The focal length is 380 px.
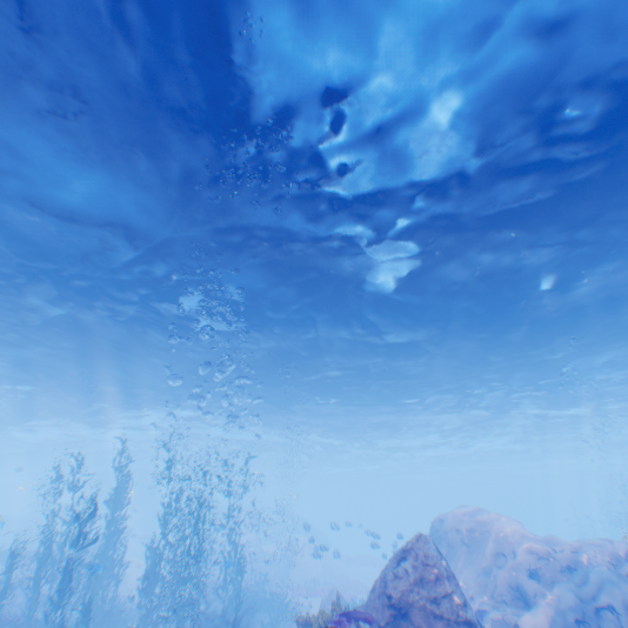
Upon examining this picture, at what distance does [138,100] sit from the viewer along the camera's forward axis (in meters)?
7.88

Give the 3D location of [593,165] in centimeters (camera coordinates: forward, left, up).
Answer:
(912, -682, 362)

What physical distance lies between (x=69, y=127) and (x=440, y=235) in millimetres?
9747

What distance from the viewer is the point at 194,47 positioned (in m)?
7.01

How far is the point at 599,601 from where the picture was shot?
35.7 ft

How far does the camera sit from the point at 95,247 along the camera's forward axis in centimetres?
1200

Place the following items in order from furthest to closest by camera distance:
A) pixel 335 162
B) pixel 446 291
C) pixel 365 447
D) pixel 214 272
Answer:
1. pixel 365 447
2. pixel 446 291
3. pixel 214 272
4. pixel 335 162

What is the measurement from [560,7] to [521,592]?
56.3 feet

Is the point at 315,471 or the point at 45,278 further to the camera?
the point at 315,471

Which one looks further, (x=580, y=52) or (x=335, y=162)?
(x=335, y=162)

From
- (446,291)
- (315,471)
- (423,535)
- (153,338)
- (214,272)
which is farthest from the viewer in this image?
(315,471)

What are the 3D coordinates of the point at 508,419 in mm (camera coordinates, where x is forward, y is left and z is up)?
(32400, -17141, -9285)

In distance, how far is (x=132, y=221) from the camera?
432 inches

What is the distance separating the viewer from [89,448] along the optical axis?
4460 centimetres

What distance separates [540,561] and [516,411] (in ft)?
58.5

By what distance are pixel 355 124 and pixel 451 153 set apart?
7.93 ft

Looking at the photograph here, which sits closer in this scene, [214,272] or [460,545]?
[214,272]

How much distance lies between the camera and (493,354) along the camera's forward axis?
770 inches

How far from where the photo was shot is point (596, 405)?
2840 cm

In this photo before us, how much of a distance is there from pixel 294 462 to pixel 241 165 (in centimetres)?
5437

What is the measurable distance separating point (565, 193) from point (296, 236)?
24.2ft

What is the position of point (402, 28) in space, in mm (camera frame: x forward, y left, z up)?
(6684, -1559, 4973)

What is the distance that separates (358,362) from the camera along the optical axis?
20.6m
